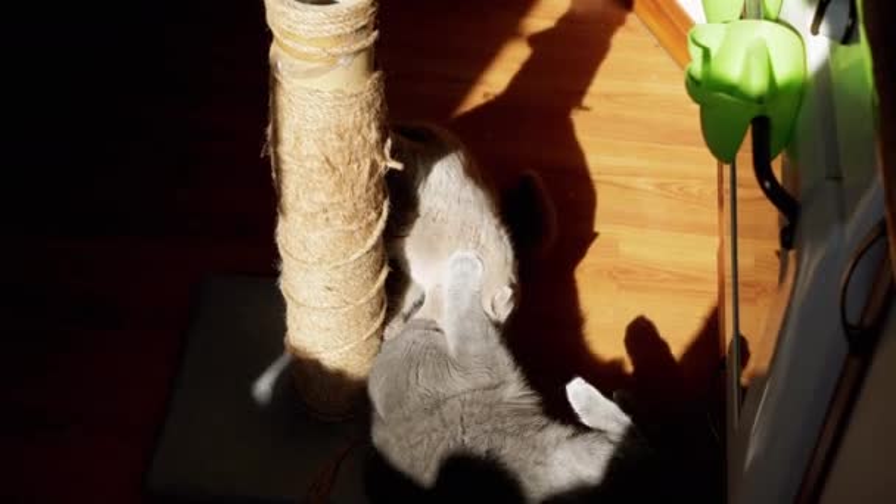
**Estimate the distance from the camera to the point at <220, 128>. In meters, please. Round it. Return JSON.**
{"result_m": 1.9}

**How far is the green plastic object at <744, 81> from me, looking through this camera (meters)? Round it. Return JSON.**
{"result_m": 1.3}

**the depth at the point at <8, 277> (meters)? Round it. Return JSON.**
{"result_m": 1.7}

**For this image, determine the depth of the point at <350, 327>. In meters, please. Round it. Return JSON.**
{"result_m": 1.4}

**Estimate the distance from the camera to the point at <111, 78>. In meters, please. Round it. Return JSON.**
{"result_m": 1.9}

